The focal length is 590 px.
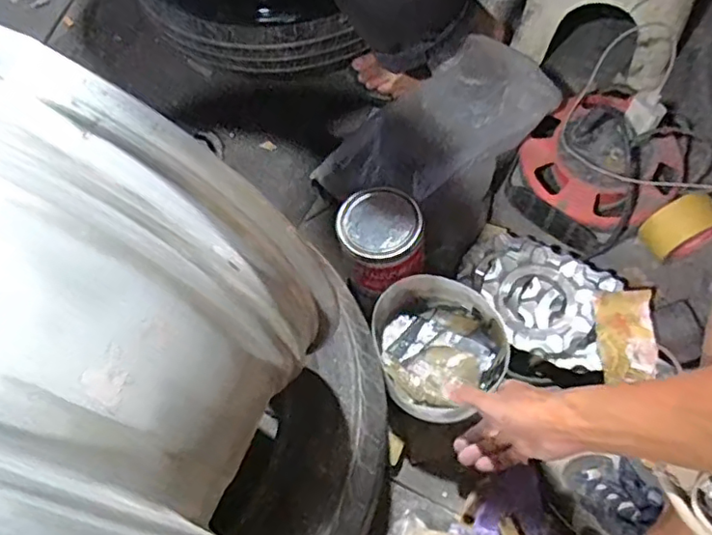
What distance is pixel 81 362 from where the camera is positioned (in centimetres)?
30.0

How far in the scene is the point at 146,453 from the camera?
328 millimetres

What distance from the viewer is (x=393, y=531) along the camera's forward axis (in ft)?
2.182

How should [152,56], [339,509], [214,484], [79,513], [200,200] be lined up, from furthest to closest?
[152,56]
[339,509]
[214,484]
[200,200]
[79,513]

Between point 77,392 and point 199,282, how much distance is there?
87 mm

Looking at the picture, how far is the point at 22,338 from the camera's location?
0.937 feet

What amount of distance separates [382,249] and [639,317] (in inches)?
12.73

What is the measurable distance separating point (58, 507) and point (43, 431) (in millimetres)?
38

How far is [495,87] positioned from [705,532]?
56.6 centimetres

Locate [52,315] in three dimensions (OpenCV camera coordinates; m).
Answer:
(-0.151, 0.024, 0.294)

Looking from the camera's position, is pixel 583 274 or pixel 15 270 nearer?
pixel 15 270

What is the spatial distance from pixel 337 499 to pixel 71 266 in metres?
0.337

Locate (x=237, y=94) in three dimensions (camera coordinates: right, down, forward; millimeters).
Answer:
(-190, -279, 950)

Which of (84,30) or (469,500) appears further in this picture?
(84,30)

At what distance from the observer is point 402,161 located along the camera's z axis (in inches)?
32.71

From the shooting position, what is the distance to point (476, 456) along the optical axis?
2.000 feet

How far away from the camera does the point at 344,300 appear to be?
2.062ft

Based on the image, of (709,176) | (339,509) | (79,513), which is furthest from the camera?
(709,176)

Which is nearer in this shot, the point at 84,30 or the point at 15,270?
the point at 15,270

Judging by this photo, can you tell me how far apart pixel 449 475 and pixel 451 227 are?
32.3 cm

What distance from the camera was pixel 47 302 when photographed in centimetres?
29.4

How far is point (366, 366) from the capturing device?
601 millimetres

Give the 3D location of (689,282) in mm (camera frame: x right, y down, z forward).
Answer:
(442, 20, 782)
